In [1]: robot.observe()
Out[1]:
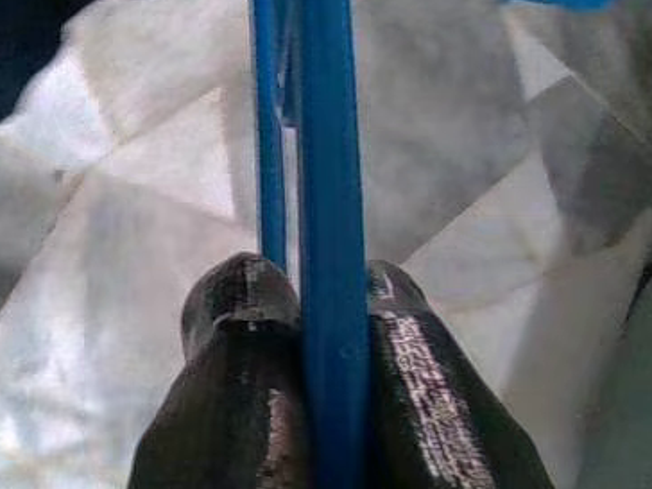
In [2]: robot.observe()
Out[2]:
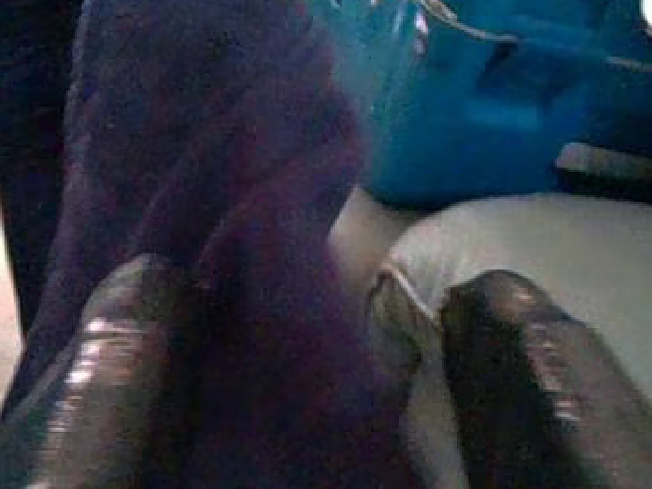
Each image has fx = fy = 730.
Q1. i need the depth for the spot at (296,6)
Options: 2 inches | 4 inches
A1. 4 inches

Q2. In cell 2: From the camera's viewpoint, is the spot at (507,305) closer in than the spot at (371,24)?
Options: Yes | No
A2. Yes

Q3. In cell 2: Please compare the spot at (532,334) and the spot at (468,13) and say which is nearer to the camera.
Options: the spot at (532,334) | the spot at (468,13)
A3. the spot at (532,334)

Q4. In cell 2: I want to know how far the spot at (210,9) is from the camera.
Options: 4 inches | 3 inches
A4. 4 inches

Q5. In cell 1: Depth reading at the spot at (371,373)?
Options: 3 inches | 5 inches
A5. 3 inches

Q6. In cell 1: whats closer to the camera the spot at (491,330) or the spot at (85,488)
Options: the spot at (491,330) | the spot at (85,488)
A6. the spot at (85,488)

